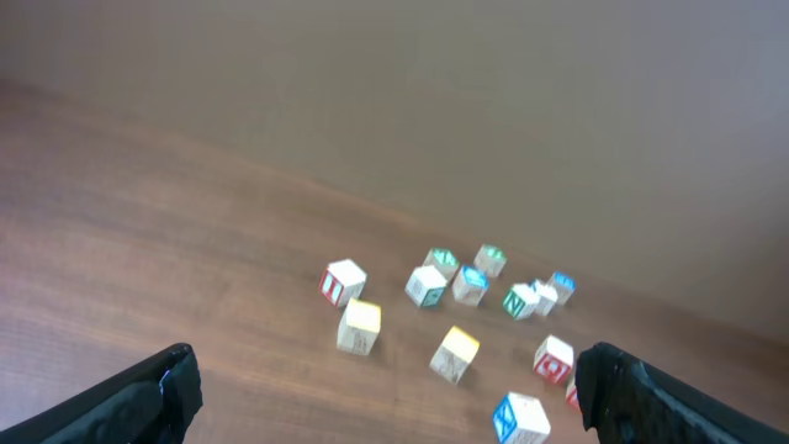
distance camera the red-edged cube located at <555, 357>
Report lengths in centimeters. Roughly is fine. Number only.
41
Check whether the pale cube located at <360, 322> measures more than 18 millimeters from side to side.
Yes
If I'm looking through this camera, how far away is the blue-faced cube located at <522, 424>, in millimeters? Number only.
313
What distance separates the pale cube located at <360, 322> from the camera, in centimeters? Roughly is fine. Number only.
34
